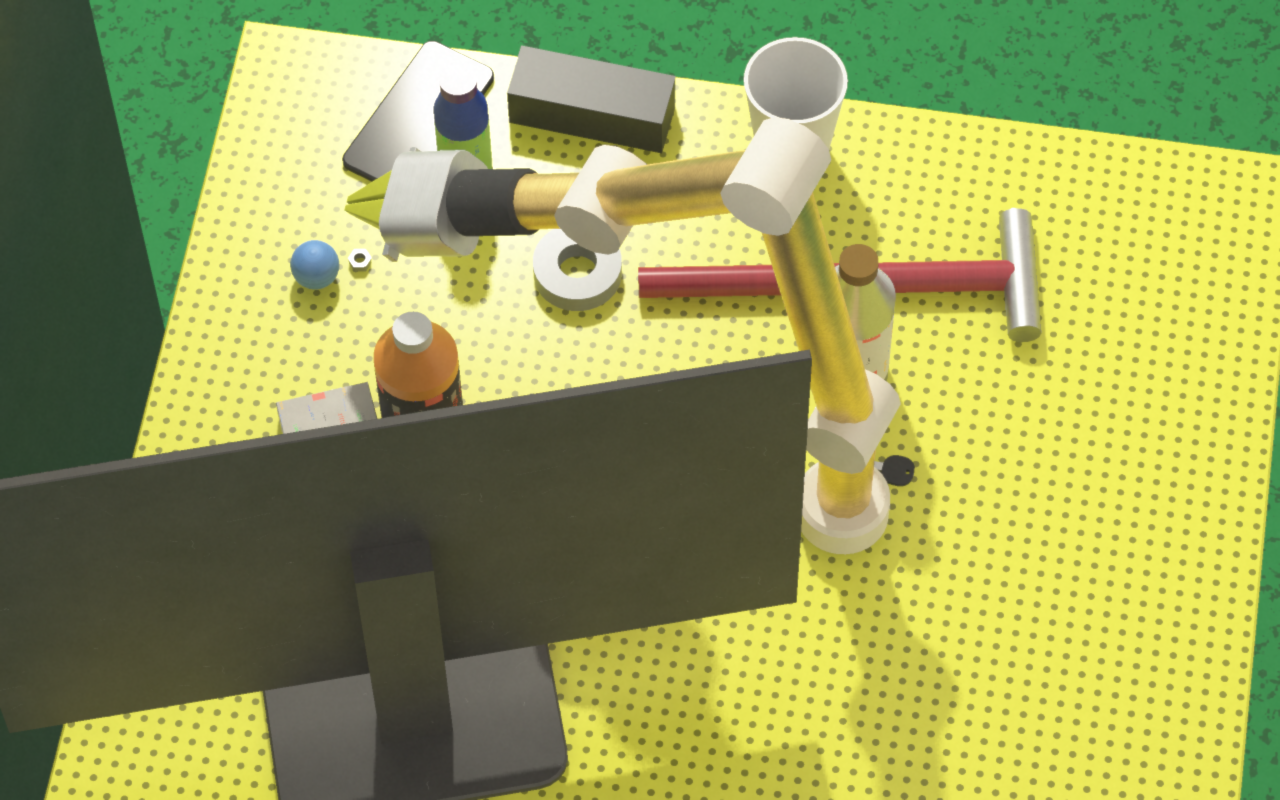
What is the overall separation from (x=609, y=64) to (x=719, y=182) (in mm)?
520

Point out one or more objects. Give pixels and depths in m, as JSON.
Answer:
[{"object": "bottle", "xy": [416, 367], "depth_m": 2.916}]

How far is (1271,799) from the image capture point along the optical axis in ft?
12.19

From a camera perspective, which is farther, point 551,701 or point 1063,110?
point 1063,110

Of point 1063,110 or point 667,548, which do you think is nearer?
point 667,548

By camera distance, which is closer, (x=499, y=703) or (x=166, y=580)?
(x=166, y=580)

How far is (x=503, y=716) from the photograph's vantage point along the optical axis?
2885 mm

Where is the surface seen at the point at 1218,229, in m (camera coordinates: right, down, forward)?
(0.471, -0.139, 3.104)

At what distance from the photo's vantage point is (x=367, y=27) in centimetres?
417.2

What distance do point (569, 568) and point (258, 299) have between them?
1.553ft

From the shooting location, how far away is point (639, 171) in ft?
9.00

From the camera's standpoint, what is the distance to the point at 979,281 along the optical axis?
3.06m

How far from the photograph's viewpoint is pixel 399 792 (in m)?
2.85

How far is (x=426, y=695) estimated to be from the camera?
281.5cm

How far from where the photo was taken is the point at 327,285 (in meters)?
3.07

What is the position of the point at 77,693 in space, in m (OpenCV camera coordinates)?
(-0.409, 0.213, 2.769)

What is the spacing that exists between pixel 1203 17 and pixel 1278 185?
1077mm

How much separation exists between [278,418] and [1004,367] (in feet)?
1.90
